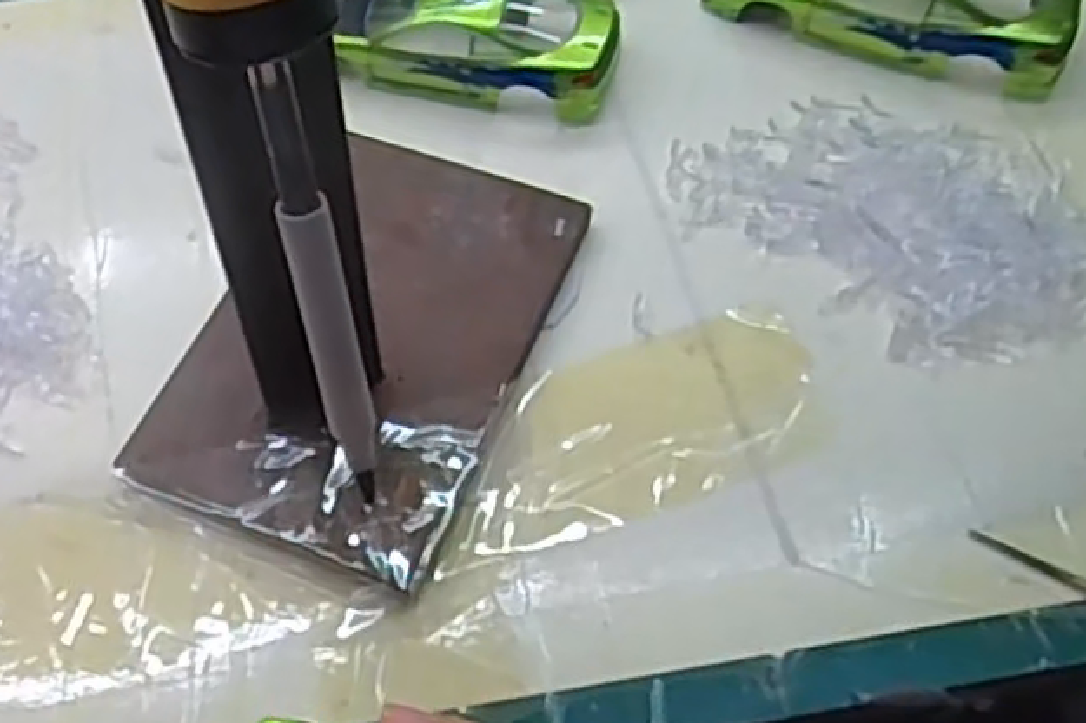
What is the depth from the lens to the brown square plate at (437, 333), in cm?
36.8
